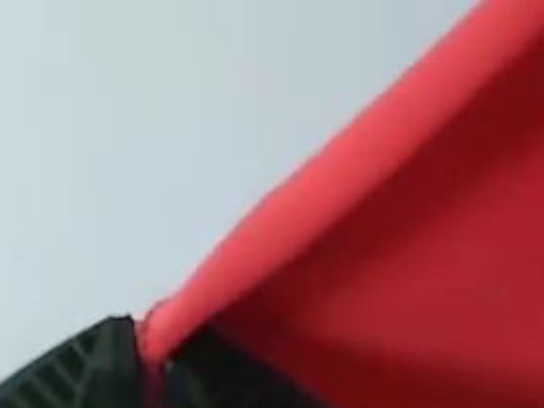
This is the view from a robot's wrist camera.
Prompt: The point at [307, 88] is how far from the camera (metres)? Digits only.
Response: 0.485

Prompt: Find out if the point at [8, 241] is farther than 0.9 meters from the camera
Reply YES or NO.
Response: NO

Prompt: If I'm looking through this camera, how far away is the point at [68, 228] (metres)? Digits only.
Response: 0.523

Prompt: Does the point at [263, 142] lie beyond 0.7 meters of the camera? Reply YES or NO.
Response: NO

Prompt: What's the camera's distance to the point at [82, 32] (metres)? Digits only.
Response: 0.461

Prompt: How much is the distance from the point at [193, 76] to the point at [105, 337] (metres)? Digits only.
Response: 0.364

